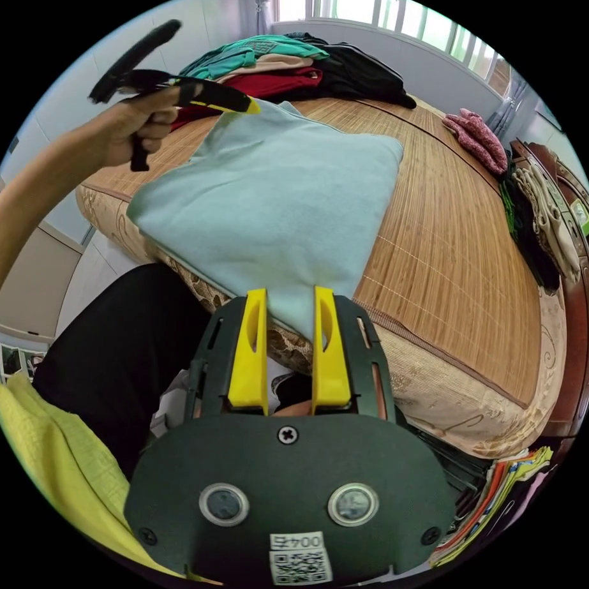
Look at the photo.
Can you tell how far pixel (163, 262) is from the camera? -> Pixel (163, 262) sits about 31.2 cm away.
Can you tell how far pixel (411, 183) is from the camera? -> Pixel (411, 183) sits about 34.9 cm away.
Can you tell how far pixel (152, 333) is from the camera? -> Pixel (152, 333) sits about 24.9 cm away.
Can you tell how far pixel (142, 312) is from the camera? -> Pixel (142, 312) sits about 24.0 cm away.
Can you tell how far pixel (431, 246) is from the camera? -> Pixel (431, 246) sits about 29.4 cm away.
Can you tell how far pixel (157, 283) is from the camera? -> Pixel (157, 283) sits about 28.0 cm away.
